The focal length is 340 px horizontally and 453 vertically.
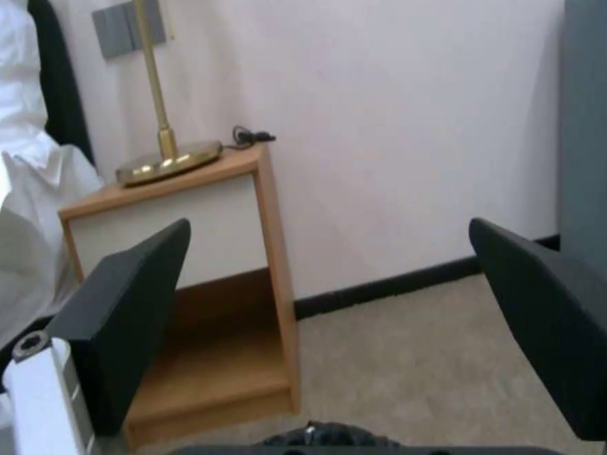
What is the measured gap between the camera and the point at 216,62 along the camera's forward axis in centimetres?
90.6

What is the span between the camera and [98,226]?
63.9cm

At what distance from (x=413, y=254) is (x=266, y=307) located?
465mm

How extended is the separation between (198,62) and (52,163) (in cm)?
39.4

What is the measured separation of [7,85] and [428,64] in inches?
40.10

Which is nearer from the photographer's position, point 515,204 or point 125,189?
point 125,189

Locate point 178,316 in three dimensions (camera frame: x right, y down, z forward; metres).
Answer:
(-0.383, 0.203, 1.027)

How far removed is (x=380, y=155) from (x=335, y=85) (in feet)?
0.653

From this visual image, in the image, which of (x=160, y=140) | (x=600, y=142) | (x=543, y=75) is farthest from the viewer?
(x=543, y=75)

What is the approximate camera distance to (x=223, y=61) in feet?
2.972

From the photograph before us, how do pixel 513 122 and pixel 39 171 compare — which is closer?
pixel 39 171

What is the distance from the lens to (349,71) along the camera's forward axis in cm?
92.3

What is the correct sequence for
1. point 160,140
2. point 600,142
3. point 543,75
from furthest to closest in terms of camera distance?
point 543,75, point 600,142, point 160,140

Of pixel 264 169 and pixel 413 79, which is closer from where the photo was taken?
pixel 264 169

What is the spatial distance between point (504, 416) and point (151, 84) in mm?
879

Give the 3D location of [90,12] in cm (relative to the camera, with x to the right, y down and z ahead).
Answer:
(-55.3, -42.0, 86.0)

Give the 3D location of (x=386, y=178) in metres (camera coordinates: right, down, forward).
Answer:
(0.244, -0.108, 0.994)

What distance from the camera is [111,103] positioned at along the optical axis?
911 millimetres

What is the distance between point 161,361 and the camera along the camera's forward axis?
2.943ft

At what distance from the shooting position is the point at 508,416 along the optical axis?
0.652 meters

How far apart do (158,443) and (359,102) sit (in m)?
0.818

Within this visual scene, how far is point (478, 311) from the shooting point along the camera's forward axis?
0.925 meters

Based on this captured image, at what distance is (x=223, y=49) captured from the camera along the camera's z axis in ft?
2.949
